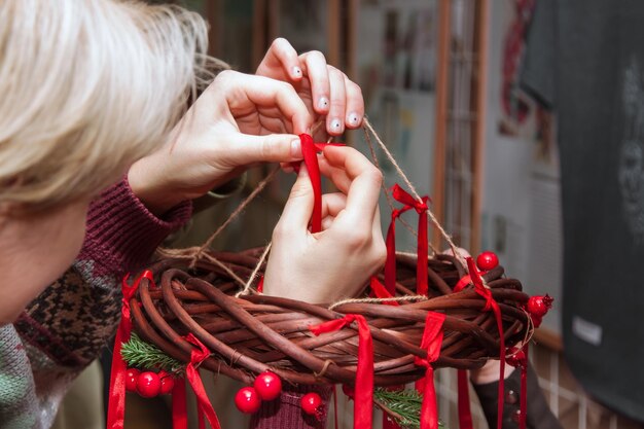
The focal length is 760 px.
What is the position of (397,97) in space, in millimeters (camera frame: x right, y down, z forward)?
(202, -314, 2027)

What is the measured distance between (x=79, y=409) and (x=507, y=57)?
110cm

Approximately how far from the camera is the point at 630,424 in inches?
58.6

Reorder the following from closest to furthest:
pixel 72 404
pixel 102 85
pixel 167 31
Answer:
pixel 102 85
pixel 167 31
pixel 72 404

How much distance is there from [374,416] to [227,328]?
87 cm

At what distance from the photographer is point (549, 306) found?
663 mm

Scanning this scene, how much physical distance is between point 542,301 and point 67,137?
415 millimetres

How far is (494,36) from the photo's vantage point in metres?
1.66

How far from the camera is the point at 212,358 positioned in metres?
0.58

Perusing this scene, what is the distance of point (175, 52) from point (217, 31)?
2.71m

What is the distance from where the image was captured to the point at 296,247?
64 cm

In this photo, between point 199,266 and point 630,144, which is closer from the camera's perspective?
point 199,266

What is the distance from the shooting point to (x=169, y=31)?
60 cm

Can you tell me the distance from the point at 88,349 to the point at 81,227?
40cm

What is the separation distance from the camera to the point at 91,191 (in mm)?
521

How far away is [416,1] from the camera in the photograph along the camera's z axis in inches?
74.5

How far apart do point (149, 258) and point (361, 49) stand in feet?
4.50

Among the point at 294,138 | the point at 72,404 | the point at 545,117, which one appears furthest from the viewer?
the point at 545,117

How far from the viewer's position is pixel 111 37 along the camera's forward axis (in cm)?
51

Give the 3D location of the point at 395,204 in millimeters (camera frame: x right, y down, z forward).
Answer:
(171, -24, 1764)

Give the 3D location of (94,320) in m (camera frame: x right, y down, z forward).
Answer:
(-0.27, 0.13, 0.91)

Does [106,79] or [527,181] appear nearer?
[106,79]

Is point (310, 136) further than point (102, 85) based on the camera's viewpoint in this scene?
Yes
